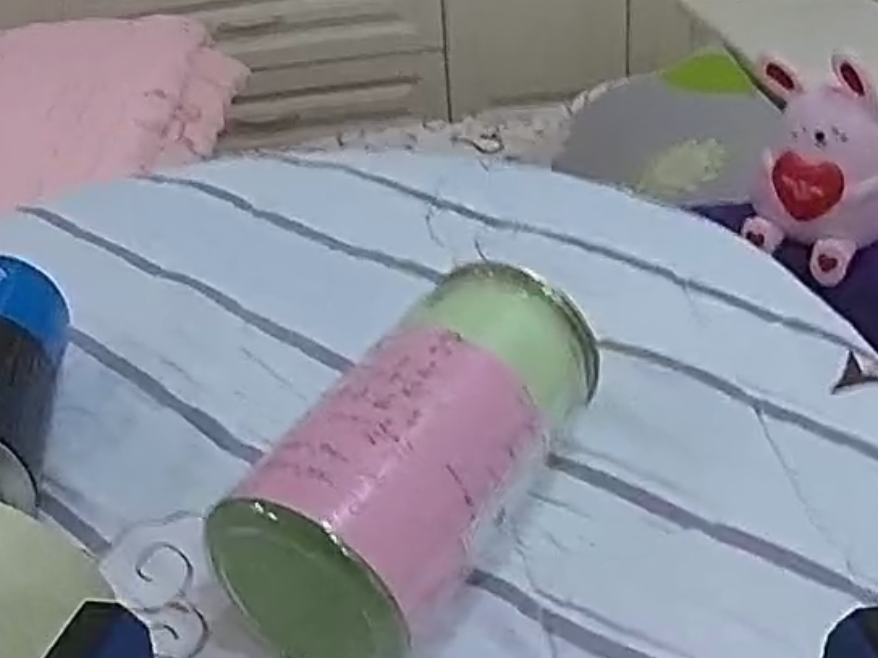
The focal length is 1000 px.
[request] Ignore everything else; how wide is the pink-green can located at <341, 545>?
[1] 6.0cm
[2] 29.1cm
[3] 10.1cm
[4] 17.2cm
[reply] [1] 6.0cm
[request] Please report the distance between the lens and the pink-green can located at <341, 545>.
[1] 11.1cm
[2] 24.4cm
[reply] [2] 24.4cm
